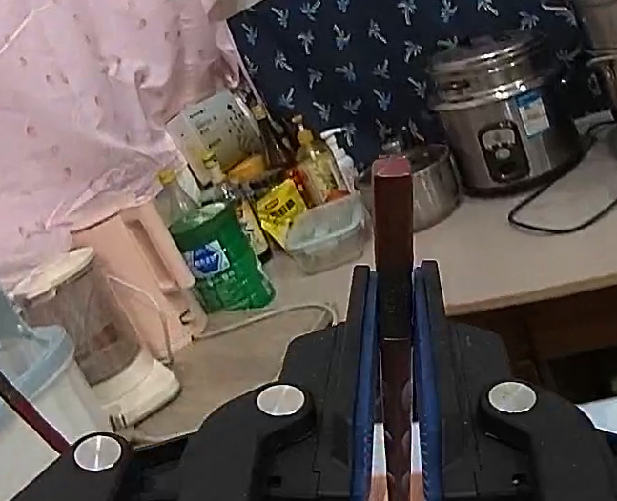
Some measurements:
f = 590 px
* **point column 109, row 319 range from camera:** 81 centimeters
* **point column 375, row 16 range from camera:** 123 centimeters
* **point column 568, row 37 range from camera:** 107 centimeters
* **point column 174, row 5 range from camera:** 120 centimeters
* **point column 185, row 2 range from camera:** 122 centimeters
